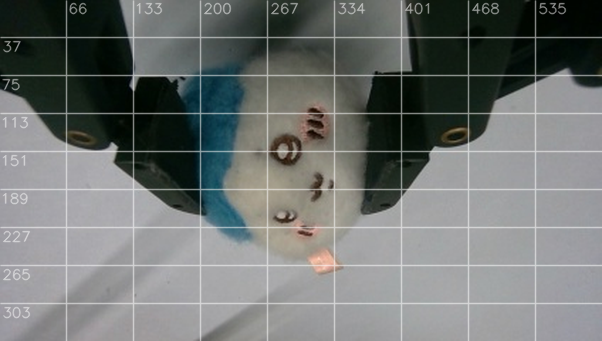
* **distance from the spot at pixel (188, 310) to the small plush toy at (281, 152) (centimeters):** 13
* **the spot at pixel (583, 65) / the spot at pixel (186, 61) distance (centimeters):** 11
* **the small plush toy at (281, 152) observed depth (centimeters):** 8
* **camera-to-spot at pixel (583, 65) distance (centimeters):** 6
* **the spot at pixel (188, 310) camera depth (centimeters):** 16
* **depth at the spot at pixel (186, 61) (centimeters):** 11
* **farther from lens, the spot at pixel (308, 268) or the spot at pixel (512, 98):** spot at pixel (308, 268)
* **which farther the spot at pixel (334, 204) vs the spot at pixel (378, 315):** spot at pixel (378, 315)
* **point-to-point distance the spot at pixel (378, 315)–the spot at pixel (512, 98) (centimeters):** 13
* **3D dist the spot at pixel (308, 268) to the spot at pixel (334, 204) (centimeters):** 8
